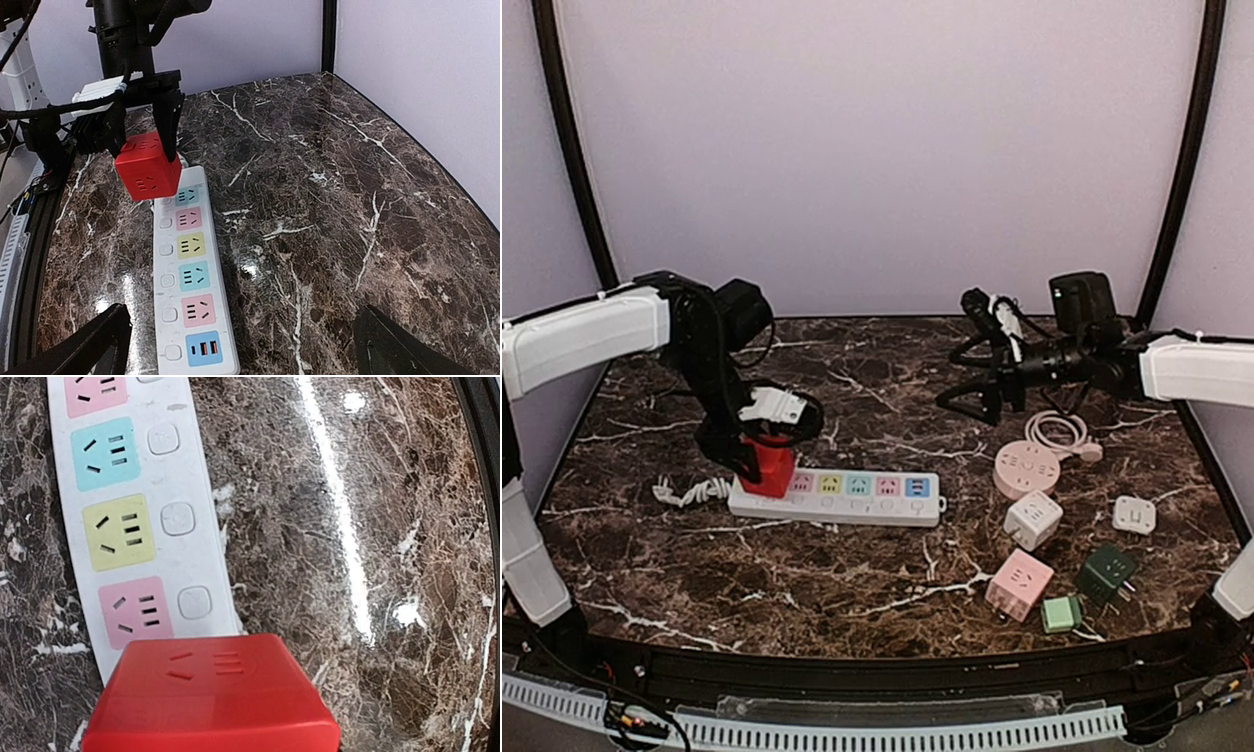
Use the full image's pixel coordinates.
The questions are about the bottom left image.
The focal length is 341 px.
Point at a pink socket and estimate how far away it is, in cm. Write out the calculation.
Pixel: (135, 611)
Edge pixels: (104, 619), (167, 605)
Apparent span = √((167 - 104)² + (619 - 605)²) = 65 px
Actual span ≈ 3.4 cm
Distance from the camera = focal length · actual span / apparent span = 341 · 3.4 / 65 = 17.8 cm
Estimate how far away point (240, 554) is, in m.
0.196
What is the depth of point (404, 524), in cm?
19.3
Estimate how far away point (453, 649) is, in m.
0.204
